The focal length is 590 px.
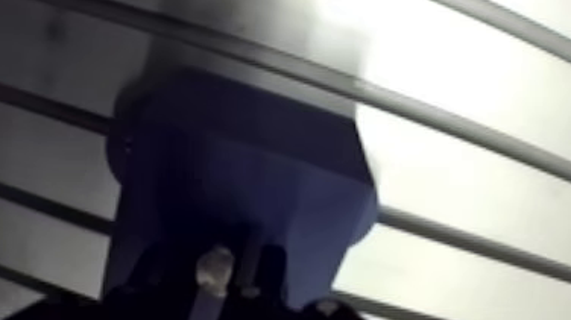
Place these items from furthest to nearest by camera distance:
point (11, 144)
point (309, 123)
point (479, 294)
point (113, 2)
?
point (479, 294), point (11, 144), point (113, 2), point (309, 123)

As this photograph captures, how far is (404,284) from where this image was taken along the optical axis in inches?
10.65

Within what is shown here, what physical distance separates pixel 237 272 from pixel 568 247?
0.174 metres

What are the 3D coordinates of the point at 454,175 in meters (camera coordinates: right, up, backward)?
(0.074, -0.006, -0.247)

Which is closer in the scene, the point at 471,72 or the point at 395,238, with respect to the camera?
the point at 471,72

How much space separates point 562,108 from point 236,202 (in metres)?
0.150

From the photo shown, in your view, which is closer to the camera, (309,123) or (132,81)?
(309,123)

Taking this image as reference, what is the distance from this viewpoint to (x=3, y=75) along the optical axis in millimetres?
237

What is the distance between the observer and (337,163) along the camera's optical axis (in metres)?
0.180

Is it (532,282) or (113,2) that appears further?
(532,282)

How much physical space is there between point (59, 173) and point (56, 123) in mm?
24

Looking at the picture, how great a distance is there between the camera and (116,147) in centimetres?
23.7

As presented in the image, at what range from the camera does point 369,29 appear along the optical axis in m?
0.224

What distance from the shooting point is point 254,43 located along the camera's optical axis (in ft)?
0.769

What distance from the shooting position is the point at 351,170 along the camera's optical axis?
178mm

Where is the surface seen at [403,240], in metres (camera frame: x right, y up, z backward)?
(0.054, -0.037, -0.261)

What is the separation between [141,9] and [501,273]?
8.10 inches

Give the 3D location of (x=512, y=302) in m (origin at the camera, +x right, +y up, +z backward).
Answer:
(0.115, -0.072, -0.273)

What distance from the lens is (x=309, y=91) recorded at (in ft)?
0.776

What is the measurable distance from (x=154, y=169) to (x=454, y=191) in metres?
0.138

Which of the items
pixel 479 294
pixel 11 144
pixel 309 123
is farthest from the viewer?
pixel 479 294

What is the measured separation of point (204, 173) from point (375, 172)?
98 mm

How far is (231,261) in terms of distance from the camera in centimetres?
17.4
